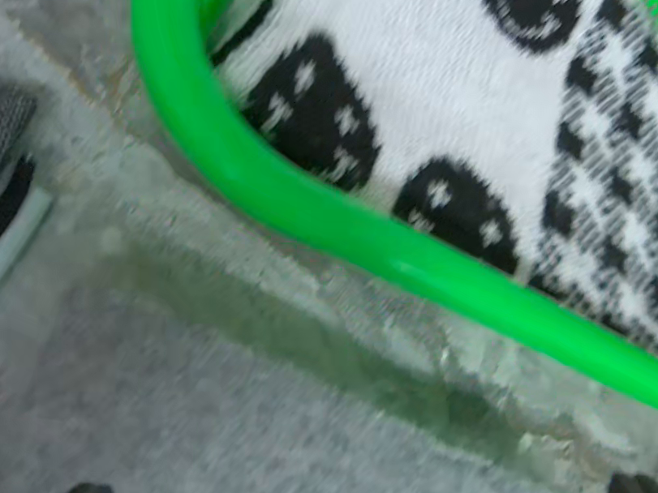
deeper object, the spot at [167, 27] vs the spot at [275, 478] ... The spot at [275, 478].
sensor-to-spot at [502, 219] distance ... 0.22 meters.
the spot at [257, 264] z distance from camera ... 0.23 meters.
